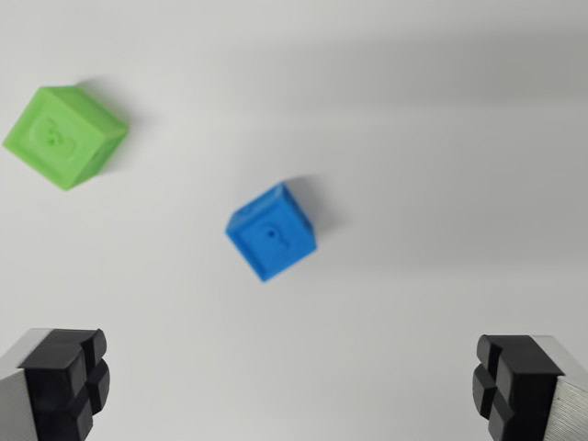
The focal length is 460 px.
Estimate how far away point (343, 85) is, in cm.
37.9
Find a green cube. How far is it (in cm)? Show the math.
Position in the image: (66, 135)
Edges: (38, 171), (92, 98)
Apparent span = sqrt((92 - 38)^2 + (171 - 98)^2) = 91 px
Real span ≈ 7.1 cm
Depth = focal length * real span / apparent span = 460 * 7.1 / 91 = 35.9 cm
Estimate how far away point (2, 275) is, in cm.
42.2
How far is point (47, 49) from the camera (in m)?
0.366
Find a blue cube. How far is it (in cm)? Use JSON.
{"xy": [270, 230], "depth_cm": 36.3}
